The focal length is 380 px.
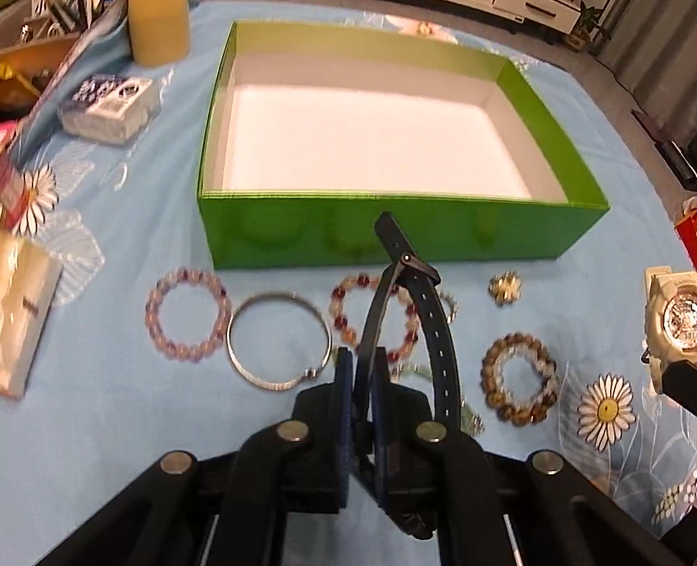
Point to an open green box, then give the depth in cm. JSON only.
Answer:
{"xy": [437, 231], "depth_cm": 22.0}

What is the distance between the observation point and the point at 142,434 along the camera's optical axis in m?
0.173

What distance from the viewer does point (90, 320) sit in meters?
0.194

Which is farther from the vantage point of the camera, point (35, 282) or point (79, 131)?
point (79, 131)

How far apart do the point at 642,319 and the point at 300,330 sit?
1.033 feet

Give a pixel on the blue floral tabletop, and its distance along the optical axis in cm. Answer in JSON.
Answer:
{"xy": [84, 454], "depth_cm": 15.8}

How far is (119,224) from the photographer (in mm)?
227

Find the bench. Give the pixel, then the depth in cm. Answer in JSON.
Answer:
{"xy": [114, 424], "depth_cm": 17.1}

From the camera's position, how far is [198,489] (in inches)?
2.62

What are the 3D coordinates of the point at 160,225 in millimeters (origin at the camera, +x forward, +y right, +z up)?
(233, -129, 38)

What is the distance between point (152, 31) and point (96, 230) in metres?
0.228

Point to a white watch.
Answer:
[682, 324]

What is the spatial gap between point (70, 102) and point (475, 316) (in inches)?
14.86

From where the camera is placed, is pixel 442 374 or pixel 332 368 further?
pixel 332 368

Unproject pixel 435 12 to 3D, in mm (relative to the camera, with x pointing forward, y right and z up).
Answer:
(1562, 450, 1413)

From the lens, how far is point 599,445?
0.215 m

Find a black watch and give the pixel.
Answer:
[420,315]

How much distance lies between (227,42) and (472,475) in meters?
0.299

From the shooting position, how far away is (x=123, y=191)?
239 millimetres

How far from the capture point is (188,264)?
224mm

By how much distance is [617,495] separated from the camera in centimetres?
19.6

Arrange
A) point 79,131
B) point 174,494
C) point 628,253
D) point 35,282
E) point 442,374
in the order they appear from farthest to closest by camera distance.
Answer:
point 628,253, point 79,131, point 35,282, point 442,374, point 174,494
